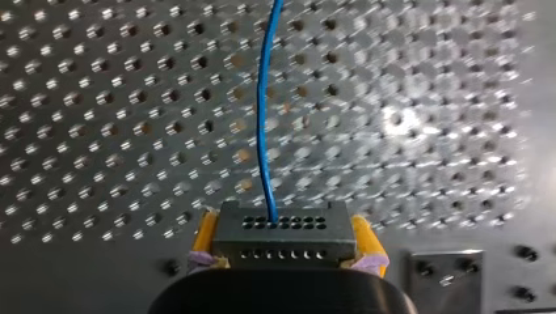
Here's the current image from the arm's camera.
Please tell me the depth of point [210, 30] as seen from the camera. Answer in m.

approximately 0.24 m

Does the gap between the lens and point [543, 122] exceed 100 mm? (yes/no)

yes

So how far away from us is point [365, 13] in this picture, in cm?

approximately 24 cm

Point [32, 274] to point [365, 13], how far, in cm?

approximately 27 cm

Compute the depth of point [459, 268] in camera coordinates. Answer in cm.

approximately 26 cm

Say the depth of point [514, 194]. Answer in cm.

approximately 26 cm

